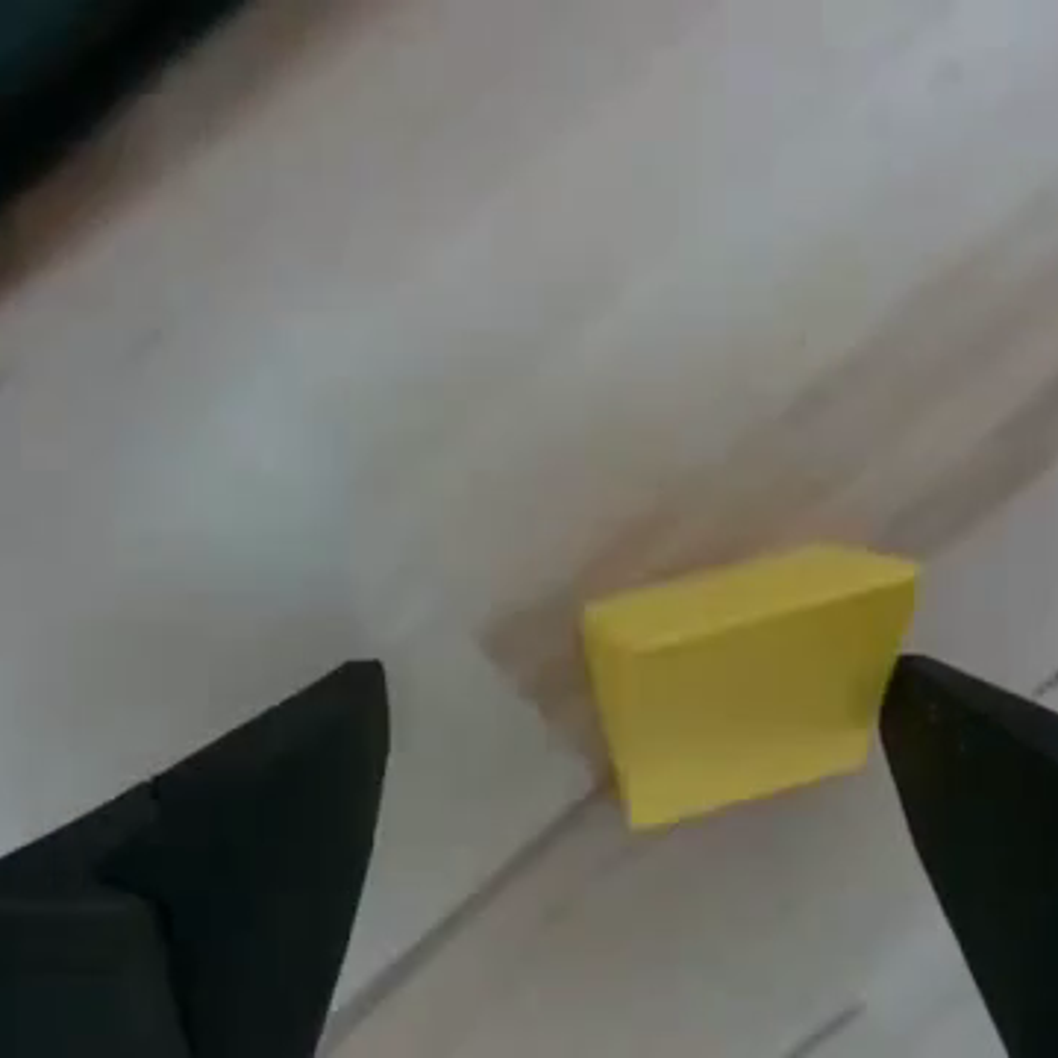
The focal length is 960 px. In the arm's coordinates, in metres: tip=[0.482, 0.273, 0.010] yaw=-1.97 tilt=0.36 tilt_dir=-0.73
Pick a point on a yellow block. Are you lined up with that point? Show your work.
Yellow block: at (745, 656)
Where the gripper would land: (635, 705)
Gap right in the picture ≈ 0.008 m
Gap up in the picture ≈ 0.007 m
Picture right, in the arm's axes = (cos(yaw), sin(yaw)) = (cos(-1.97), sin(-1.97)) = (-0.389, -0.921)
Picture up, in the arm's axes = (-sin(yaw), cos(yaw)) = (0.921, -0.389)
Move = gap right × picture right + gap up × picture up = 0.008 × (-0.389, -0.921) + 0.007 × (0.921, -0.389) = (0.003, -0.010) m
Target = tip + move = (0.482, 0.273) + (0.003, -0.010) = (0.485, 0.263) m
Length of the move = √(0.003² + (-0.010)²) = 0.010 m
Lined up (within 0.02 m)? 0.010 < 0.02, so yes
